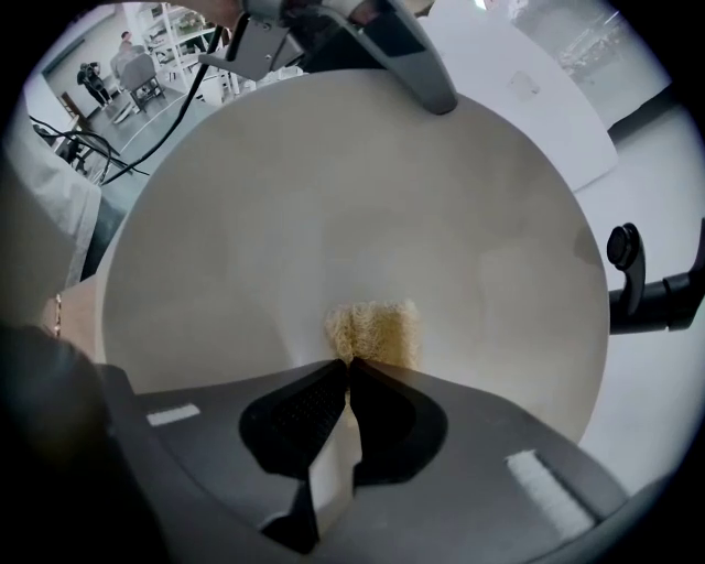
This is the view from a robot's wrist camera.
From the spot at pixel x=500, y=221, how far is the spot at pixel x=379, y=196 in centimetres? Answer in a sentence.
That's roughly 12.2 centimeters.

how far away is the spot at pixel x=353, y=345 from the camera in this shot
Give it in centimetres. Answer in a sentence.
That's 11.1 centimeters.

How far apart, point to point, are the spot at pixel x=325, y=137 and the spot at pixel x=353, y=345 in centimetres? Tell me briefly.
Roughly 17.1 centimeters.

